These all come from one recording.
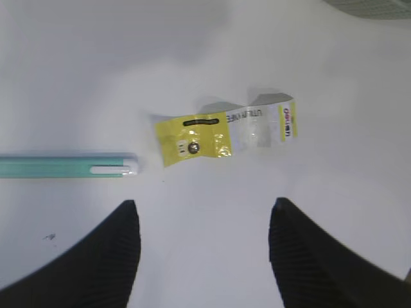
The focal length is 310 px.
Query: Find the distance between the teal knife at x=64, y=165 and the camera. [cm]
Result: 24.6 cm
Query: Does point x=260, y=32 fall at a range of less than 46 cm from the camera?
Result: yes
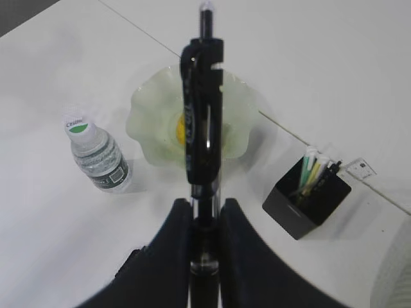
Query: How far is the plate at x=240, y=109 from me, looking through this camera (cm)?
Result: 55.9 cm
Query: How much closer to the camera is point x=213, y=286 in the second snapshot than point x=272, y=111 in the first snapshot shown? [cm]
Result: 16.7 cm
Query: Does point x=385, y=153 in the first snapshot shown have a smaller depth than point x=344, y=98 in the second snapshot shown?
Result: yes
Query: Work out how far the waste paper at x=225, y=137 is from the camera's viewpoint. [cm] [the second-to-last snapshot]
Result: 27.2 cm
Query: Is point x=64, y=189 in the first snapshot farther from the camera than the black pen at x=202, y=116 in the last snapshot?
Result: yes
